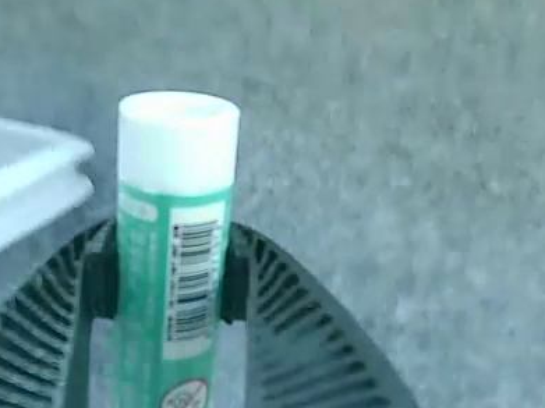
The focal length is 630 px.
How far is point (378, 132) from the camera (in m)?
0.246
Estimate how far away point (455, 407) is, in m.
0.196
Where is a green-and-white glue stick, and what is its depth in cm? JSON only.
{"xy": [177, 138], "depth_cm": 11.1}
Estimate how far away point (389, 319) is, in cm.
21.1
